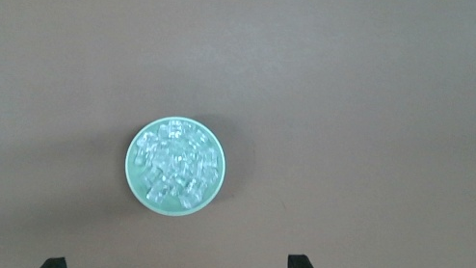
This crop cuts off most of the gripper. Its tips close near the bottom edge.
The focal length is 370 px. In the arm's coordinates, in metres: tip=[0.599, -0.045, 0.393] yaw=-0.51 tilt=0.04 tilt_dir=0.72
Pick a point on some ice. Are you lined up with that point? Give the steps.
Ice: pixel (176, 165)
Spot straight below the gripper: (188, 149)
Offset right in the picture ≈ -0.018 m
Offset up in the picture ≈ -0.021 m
Picture right, in the arm's axes = (cos(yaw), sin(yaw)) = (cos(-0.51), sin(-0.51)) = (0.873, -0.488)
Picture up, in the arm's axes = (-sin(yaw), cos(yaw)) = (0.488, 0.873)
Move = offset right · picture right + offset up · picture up = -0.018 · (0.873, -0.488) + (-0.021) · (0.488, 0.873) = (-0.026, -0.010) m
Target = tip + move = (0.599, -0.045) + (-0.026, -0.010) = (0.573, -0.055) m
Distance to move = √((-0.026)² + (-0.010)²) = 0.028 m
Lined up (within 0.02 m)? 0.028 ≥ 0.02, so no
